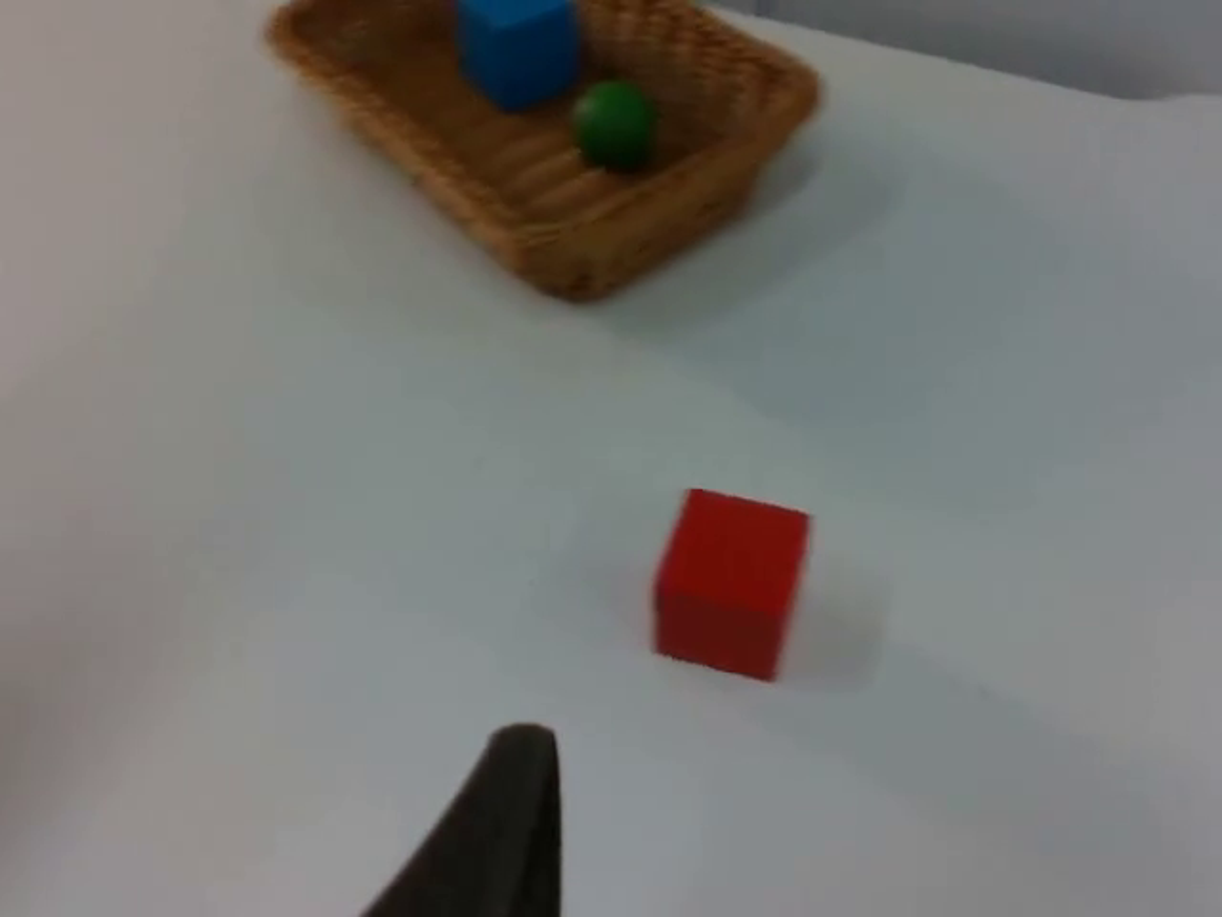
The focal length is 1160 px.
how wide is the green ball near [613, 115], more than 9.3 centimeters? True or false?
false
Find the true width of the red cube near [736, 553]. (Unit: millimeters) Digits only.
48
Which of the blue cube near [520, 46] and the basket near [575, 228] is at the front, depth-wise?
basket
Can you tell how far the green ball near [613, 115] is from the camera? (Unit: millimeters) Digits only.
611
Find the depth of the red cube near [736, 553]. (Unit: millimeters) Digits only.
425
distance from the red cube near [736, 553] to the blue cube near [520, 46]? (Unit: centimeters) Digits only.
36.1
